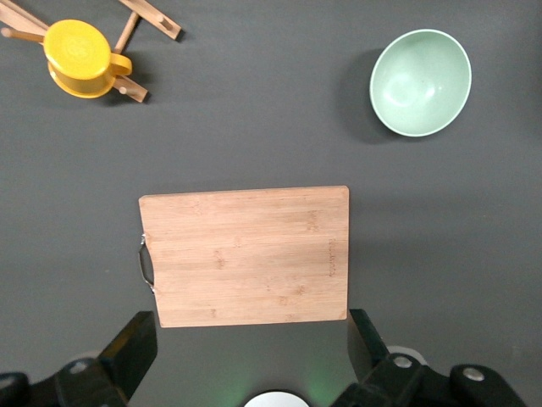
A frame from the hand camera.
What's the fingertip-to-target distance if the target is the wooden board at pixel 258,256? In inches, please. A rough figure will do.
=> 15 in from the fingertips.
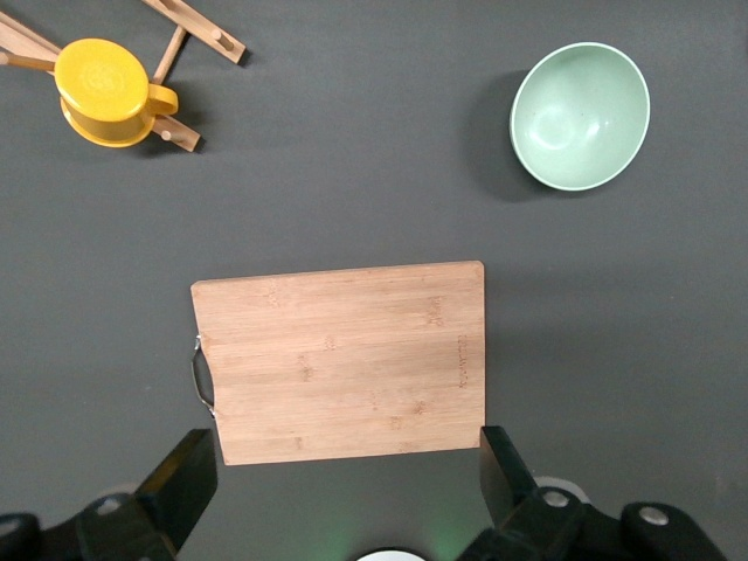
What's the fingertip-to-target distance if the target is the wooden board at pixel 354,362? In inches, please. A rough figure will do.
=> 15 in from the fingertips.
